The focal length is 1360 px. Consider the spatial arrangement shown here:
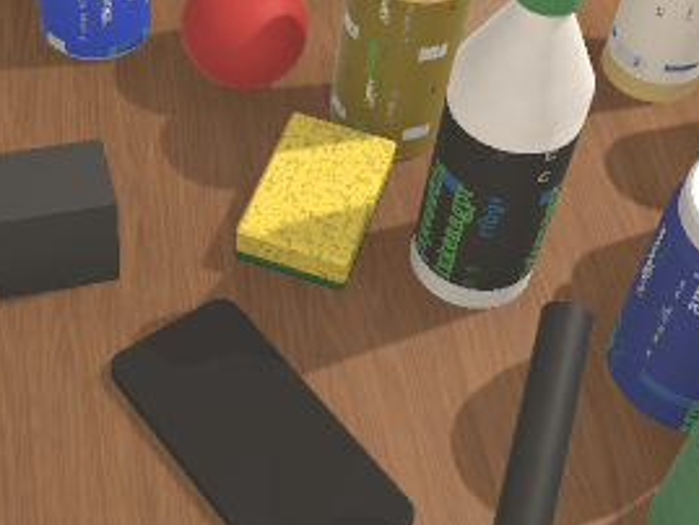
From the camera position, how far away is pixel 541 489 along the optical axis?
20.41 inches

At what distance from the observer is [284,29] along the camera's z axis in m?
0.744

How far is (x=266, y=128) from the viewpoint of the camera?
76.9 centimetres

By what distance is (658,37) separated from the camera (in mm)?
779

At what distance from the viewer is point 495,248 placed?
0.668 m
